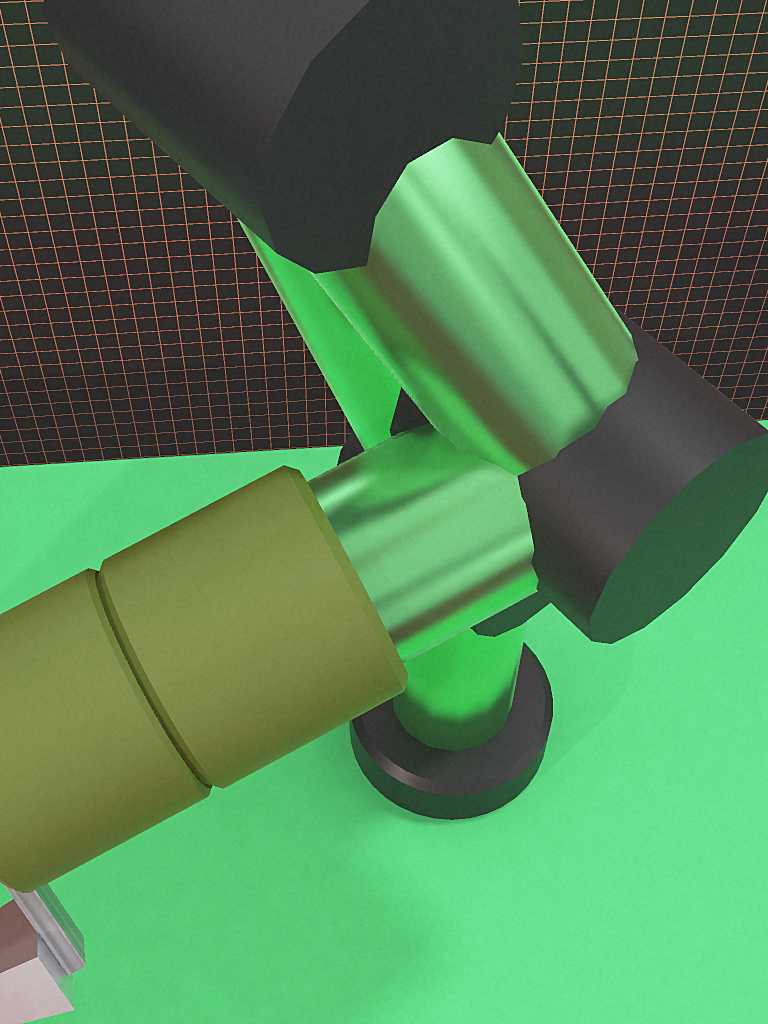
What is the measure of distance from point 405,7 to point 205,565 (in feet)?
0.482

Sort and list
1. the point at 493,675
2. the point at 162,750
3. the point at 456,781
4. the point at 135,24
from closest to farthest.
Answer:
the point at 135,24, the point at 162,750, the point at 493,675, the point at 456,781

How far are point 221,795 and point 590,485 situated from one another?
377 millimetres

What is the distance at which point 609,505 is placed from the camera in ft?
1.192

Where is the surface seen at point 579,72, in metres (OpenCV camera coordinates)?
(0.105, -0.236, 0.808)

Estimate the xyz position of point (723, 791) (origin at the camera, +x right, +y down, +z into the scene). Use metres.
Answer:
(0.158, 0.130, 0.699)

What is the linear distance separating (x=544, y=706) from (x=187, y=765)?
33.2 cm

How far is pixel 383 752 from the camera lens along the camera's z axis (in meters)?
0.669

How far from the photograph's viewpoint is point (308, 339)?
41.5 cm

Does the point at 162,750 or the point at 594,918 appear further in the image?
the point at 594,918

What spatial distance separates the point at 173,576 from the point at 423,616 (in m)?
0.064

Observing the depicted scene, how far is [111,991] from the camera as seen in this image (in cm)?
64.2

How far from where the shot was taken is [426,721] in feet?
2.146

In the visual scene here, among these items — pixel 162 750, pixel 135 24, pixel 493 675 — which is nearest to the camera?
pixel 135 24

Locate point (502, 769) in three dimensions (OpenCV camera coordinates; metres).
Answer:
(0.052, 0.114, 0.666)

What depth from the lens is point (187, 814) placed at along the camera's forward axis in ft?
2.259

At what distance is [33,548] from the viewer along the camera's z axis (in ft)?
2.524

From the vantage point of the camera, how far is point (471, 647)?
59.4 cm

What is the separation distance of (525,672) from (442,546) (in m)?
0.328

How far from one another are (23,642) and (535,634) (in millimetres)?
408

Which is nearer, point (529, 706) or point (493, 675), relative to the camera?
point (493, 675)

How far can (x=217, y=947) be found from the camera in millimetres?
654

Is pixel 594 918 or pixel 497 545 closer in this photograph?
pixel 497 545
